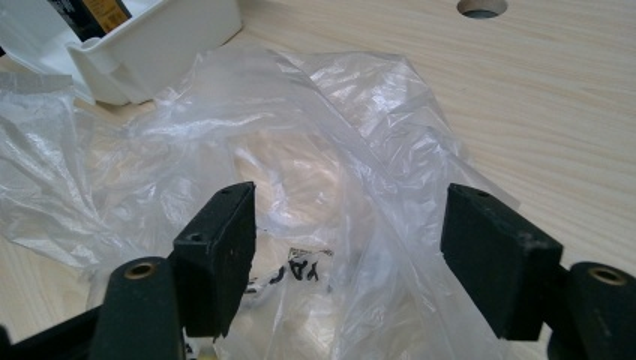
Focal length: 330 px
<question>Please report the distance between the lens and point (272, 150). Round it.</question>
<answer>26 cm</answer>
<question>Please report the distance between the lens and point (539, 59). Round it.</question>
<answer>28 cm</answer>
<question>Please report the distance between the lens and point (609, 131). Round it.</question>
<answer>23 cm</answer>
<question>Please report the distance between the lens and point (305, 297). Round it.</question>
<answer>19 cm</answer>
